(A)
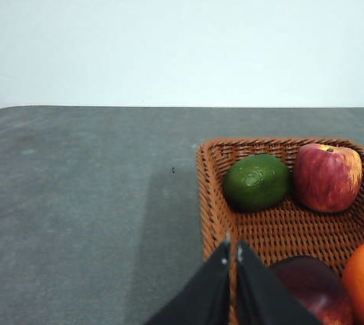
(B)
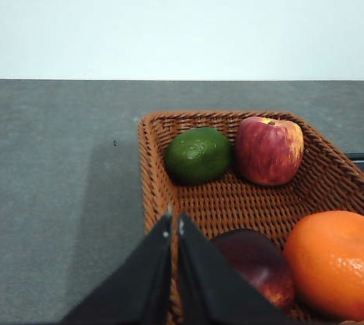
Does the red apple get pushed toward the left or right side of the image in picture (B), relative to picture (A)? left
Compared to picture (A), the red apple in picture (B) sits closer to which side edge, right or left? left
